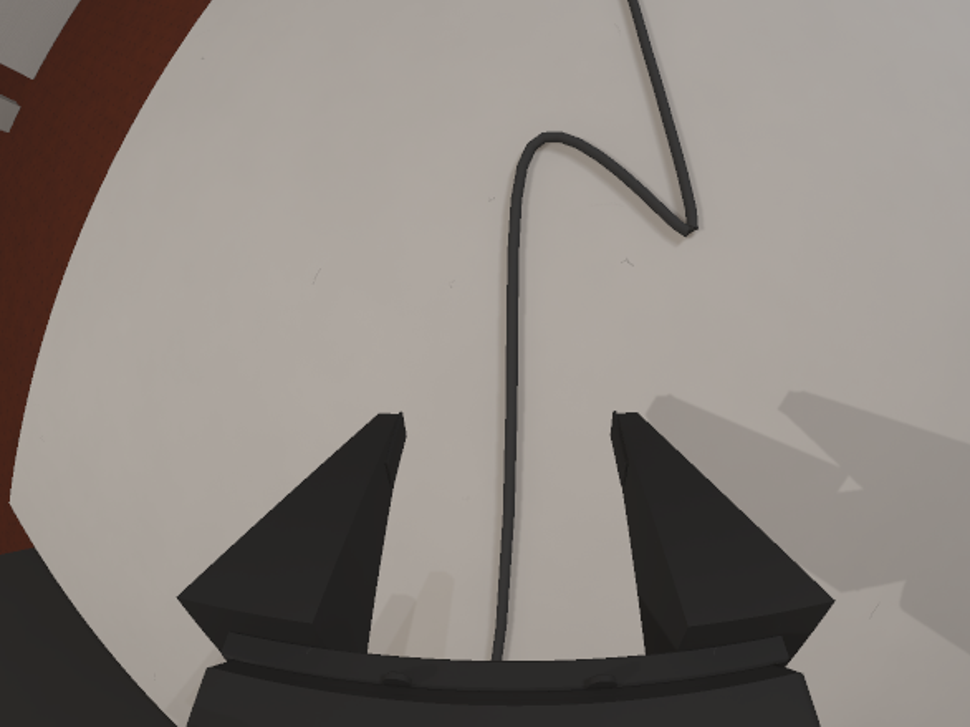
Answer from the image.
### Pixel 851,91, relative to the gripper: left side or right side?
right

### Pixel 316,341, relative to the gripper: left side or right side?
left

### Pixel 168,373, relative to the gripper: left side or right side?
left

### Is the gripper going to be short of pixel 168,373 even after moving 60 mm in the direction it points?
Yes

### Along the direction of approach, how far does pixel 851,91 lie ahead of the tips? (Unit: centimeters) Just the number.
14

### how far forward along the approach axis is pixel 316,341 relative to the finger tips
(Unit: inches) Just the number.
5

